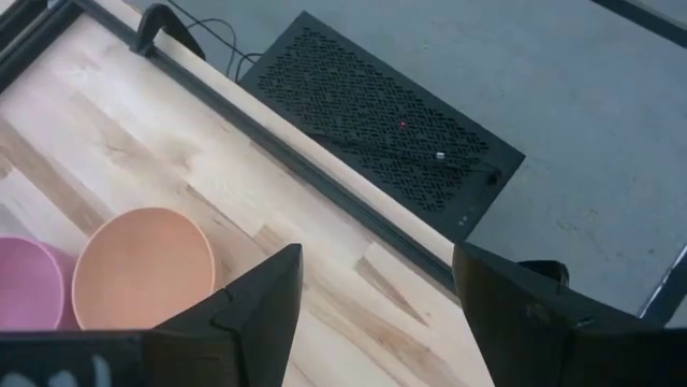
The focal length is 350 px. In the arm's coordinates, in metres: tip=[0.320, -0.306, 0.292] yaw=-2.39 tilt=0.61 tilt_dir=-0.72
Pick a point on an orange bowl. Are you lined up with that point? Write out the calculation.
Orange bowl: pixel (144, 272)
Going straight down, the gripper lands at: (372, 276)
Error right in the picture ≈ -0.278 m
Error up in the picture ≈ 0.005 m
Picture right, in the arm's axes = (cos(yaw), sin(yaw)) = (cos(-2.39), sin(-2.39)) = (-0.731, -0.683)
Picture up, in the arm's axes = (-sin(yaw), cos(yaw)) = (0.683, -0.731)
Move = error right × picture right + error up × picture up = -0.278 × (-0.731, -0.683) + 0.005 × (0.683, -0.731) = (0.207, 0.186) m
Goal = tip + move = (0.320, -0.306) + (0.207, 0.186) = (0.527, -0.120) m
Length of the move = √(0.207² + 0.186²) = 0.278 m
Lined up (within 0.02 m)? 0.278 ≥ 0.02, so no
